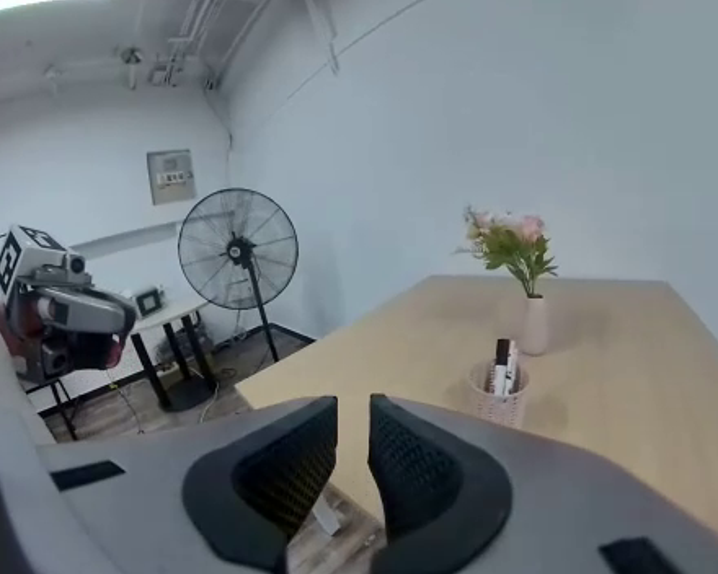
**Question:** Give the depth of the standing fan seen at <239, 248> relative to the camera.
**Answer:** Approximately 1.42 m.

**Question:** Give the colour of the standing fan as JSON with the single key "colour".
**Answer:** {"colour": "black"}

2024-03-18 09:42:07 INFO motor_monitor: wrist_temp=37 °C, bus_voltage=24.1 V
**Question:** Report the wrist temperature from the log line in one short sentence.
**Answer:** The wrist temperature is 37 °C.

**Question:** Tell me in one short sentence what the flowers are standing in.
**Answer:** The flowers are in a pale vase.

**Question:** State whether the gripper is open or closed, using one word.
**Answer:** Open

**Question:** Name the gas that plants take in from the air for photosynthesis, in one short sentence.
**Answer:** Plants take in carbon dioxide for photosynthesis.

